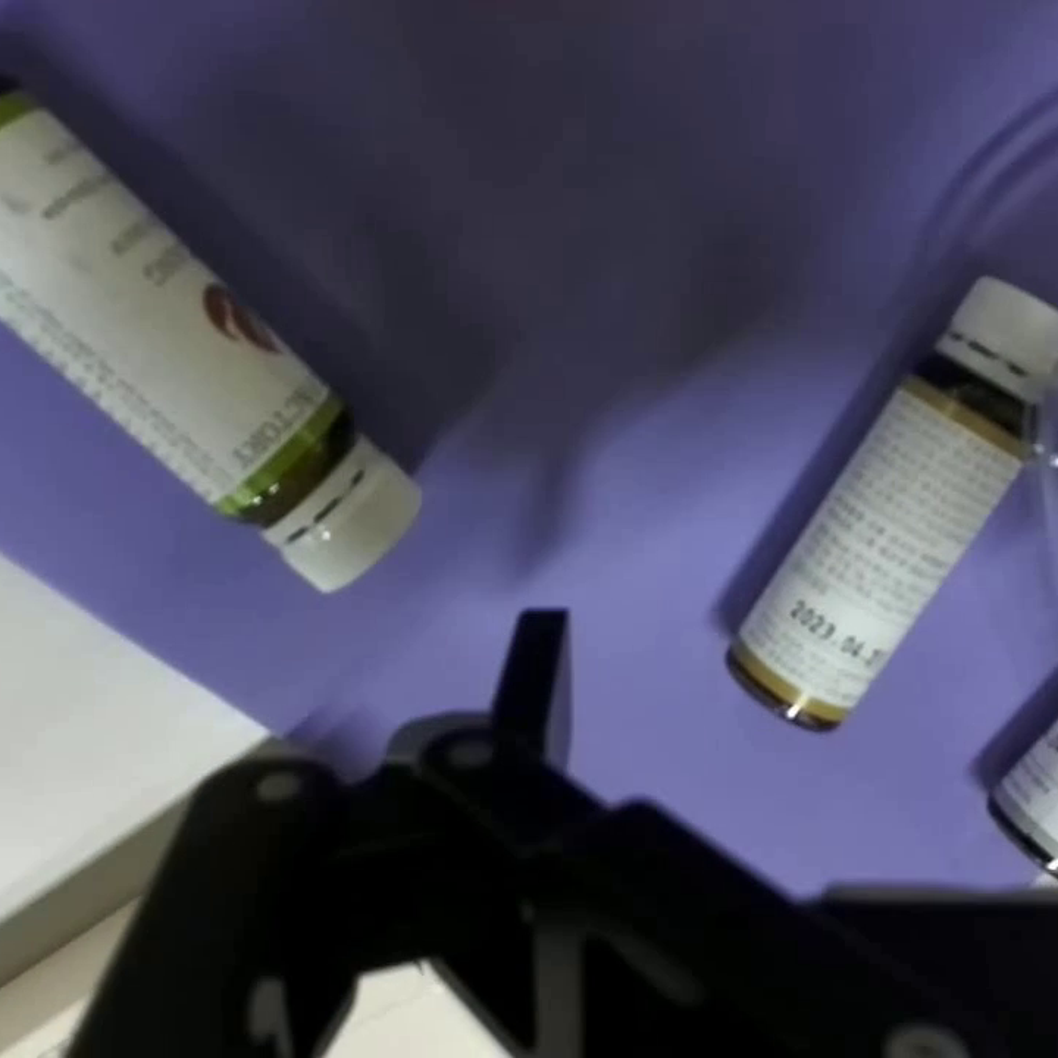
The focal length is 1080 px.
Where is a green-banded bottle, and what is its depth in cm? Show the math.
Position in the image: (112, 309)
Opposite edges: (90, 398), (207, 266)
Size in pixels = √((207 - 90)² + (398 - 266)²) = 176 px
True size ≈ 2.4 cm
Distance = focal length · true size / size in pixels = 1080 · 2.4 / 176 = 14.7 cm
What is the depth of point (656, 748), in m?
0.207
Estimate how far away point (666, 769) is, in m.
0.209
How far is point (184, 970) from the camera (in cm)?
8.4
